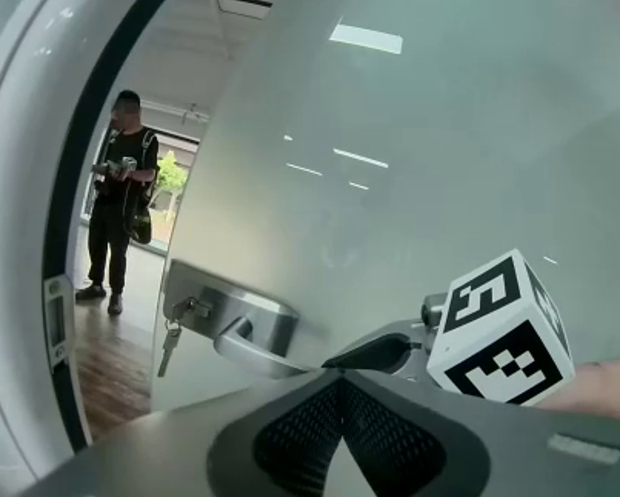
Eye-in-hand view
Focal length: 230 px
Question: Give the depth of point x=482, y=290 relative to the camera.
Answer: 11.6 cm

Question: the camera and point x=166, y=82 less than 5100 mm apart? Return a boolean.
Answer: True

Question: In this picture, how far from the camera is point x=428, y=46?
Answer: 23.9 cm

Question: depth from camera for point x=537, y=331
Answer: 7.5 cm

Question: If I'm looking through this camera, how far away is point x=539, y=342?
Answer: 7.6 cm

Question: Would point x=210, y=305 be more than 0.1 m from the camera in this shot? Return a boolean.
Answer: True

